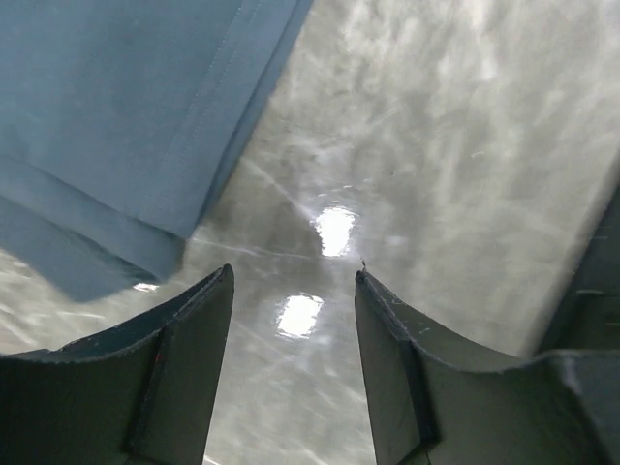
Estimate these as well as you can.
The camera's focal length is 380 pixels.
Taken left-right from the claw, the blue-grey cloth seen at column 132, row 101 is located 7.3 centimeters to the left.
The axial distance from the jaws to the blue-grey cloth is 6.8 centimeters.
